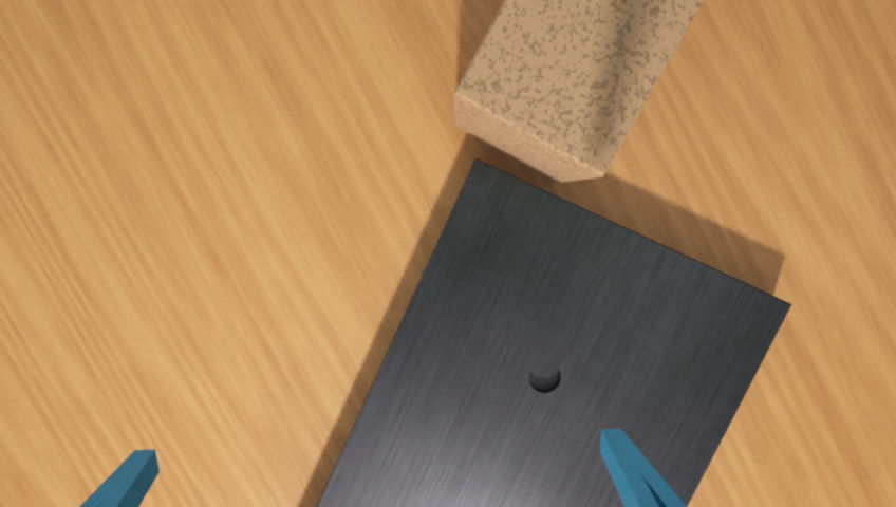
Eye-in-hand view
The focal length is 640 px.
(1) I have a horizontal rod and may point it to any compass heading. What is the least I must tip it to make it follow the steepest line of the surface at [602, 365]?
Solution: 0 degrees.
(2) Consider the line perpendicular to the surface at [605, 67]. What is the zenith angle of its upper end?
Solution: 0 degrees.
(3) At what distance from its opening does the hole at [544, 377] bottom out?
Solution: 0.004 meters.
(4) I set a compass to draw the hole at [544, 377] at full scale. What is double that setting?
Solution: 0.013 meters.
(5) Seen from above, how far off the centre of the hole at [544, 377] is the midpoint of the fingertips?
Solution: 0.054 meters.
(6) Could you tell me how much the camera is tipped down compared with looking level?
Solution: 85 degrees.
